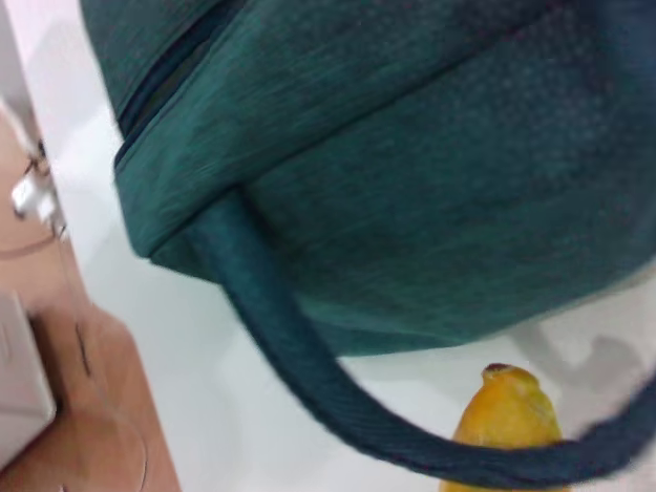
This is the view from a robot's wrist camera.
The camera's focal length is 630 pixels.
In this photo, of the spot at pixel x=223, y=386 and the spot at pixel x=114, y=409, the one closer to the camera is the spot at pixel x=223, y=386.
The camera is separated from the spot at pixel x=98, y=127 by 485 millimeters.
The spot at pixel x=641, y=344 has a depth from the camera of 283 millimeters.
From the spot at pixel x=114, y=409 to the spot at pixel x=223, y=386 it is 888 millimeters.
